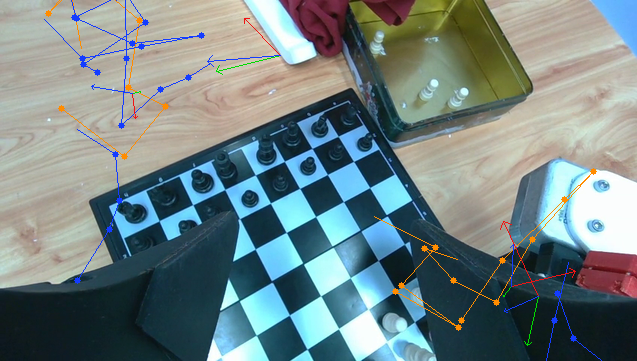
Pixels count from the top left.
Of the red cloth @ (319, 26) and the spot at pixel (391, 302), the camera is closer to the spot at pixel (391, 302).
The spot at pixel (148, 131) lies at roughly 33 centimeters from the camera.
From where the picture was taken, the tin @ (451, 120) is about 34 centimeters away.
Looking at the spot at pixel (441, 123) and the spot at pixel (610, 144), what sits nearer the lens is the spot at pixel (441, 123).
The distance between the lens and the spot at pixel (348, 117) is 34 centimeters.
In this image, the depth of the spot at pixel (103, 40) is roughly 35 centimeters.
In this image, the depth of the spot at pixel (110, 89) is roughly 34 centimeters.
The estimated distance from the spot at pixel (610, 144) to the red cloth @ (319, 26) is 40 centimeters.
